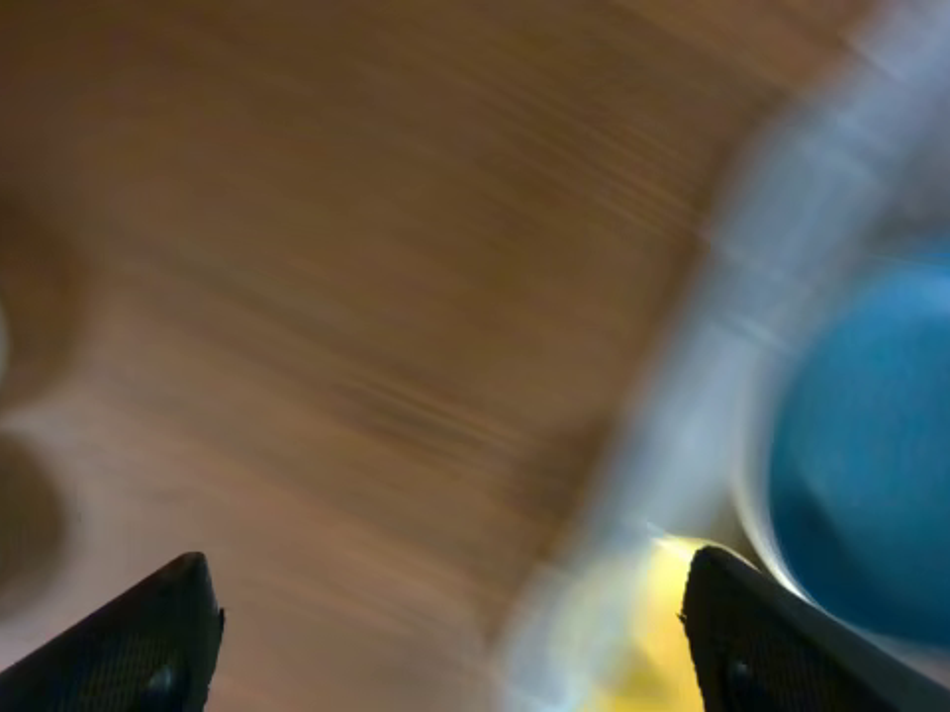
(1) What is the forward (approach-axis) distance from the jaw tips to the blue dish located at (929, 447)? Tell me briefly.
Solution: Estimated 222 mm.
(2) The blue dish located at (929, 447) - right of the hand or not? True or false?
Solution: true
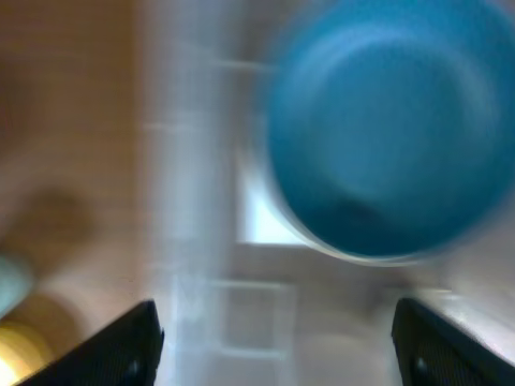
(3) What is the forward (approach-axis) distance from the jaw tips to the blue dish located at (402, 95)? Tell me briefly.
Solution: Estimated 231 mm.
(4) The blue dish located at (402, 95) - right of the hand or not? True or false?
Solution: true
